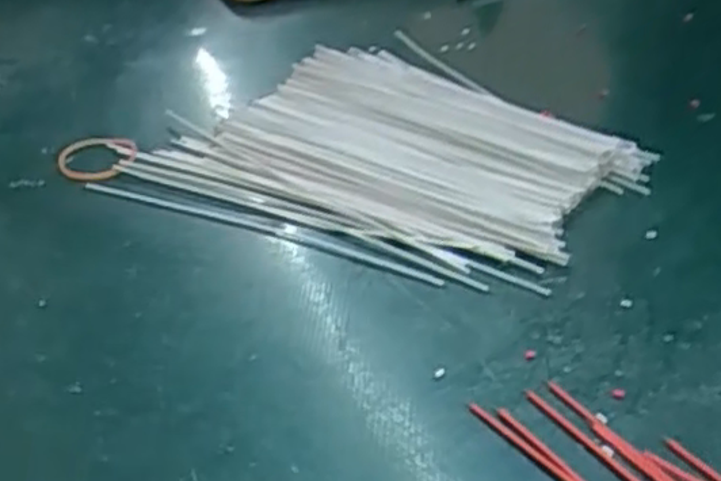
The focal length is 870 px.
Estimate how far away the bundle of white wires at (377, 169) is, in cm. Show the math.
Edge pixels: (95, 190), (658, 158)
Physical span ~ 20.5 cm
Span in pixels = sqrt((658 - 95)**2 + (190 - 158)**2) = 564 px
Distance from the camera = focal length * physical span / span in pixels = 870 * 20.5 / 564 = 31.6 cm
